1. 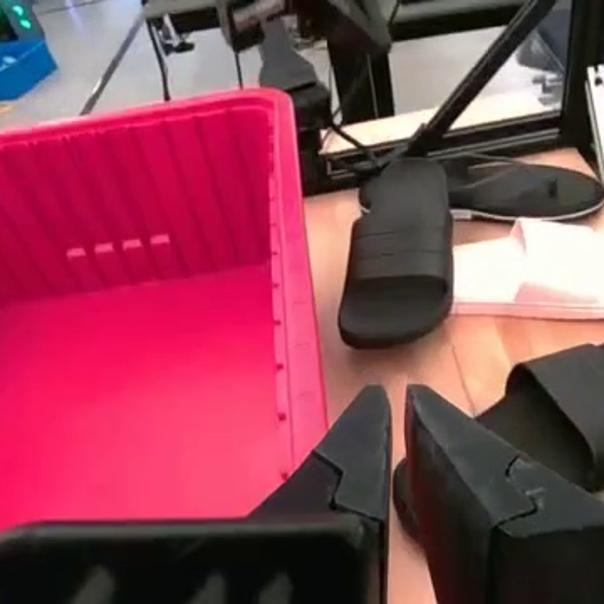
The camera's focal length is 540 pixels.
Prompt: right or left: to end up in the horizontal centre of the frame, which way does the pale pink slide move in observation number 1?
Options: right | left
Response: left

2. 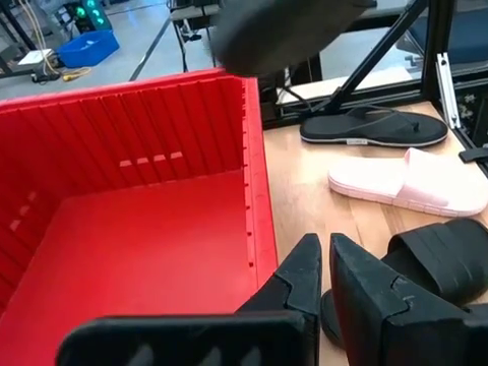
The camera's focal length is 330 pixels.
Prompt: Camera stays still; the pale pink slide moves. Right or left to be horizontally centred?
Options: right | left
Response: left

